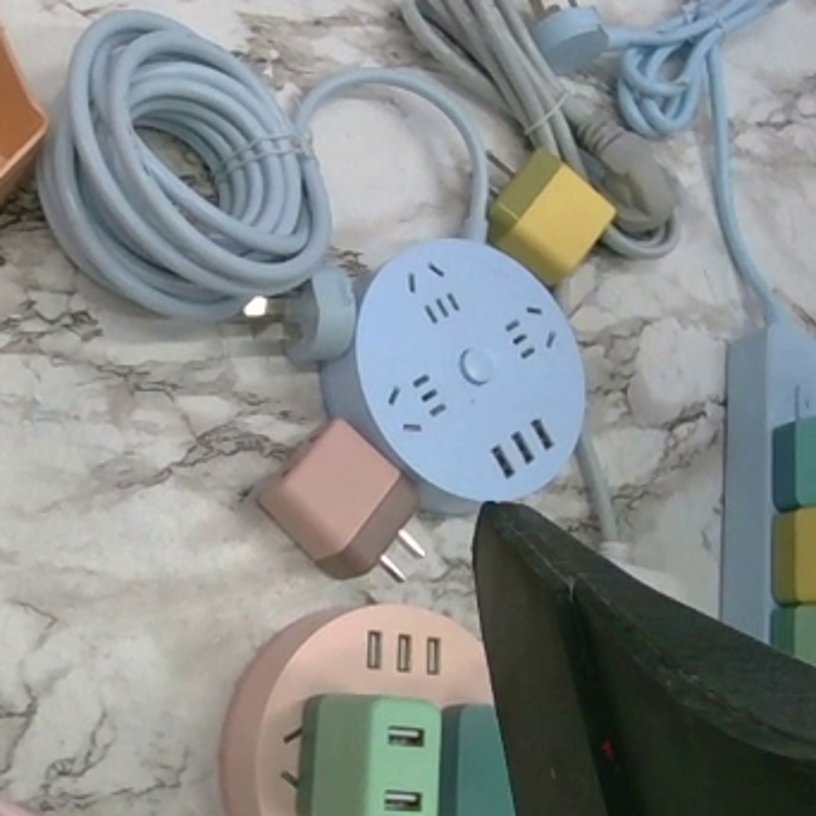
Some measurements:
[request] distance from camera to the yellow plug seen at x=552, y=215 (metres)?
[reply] 0.441 metres.
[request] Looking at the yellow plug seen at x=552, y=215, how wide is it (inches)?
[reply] 1.7 inches.
